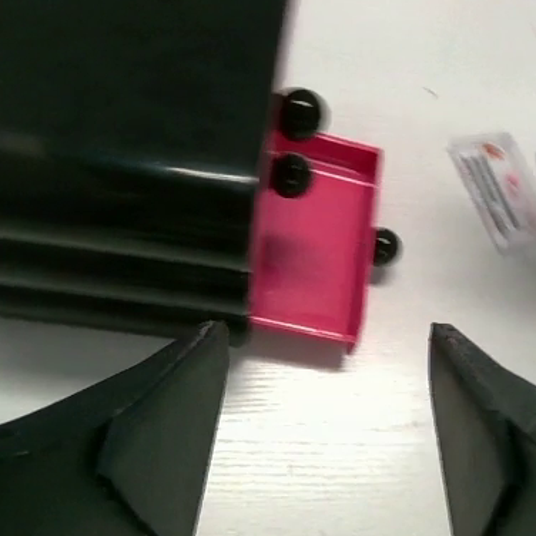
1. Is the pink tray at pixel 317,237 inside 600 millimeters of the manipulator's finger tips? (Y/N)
Y
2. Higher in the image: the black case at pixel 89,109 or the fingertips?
the black case at pixel 89,109
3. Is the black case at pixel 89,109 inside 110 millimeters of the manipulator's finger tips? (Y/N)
N
